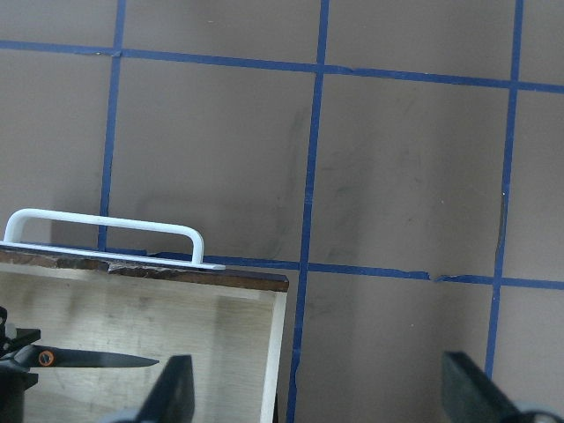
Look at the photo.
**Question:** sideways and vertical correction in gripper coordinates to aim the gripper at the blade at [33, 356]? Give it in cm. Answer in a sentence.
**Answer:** In the gripper's own frame, pointing the fingers straight at the blade at [33, 356] calls for a shift of 19.4 cm left and 5.9 cm down.

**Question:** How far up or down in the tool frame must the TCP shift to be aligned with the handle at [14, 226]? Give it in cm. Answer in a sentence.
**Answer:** In the gripper's frame, the vertical correction needed to align with the handle at [14, 226] is 2.8 cm up.

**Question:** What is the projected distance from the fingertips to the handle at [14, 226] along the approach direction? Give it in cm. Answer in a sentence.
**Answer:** For the fingertips to be even with the handle at [14, 226], the arm must advance 18.9 cm.

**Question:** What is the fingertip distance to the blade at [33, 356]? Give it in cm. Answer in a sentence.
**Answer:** From the end effector fingertips to the blade at [33, 356] it is 24.2 cm.

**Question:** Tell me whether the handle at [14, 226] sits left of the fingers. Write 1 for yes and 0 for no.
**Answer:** 1

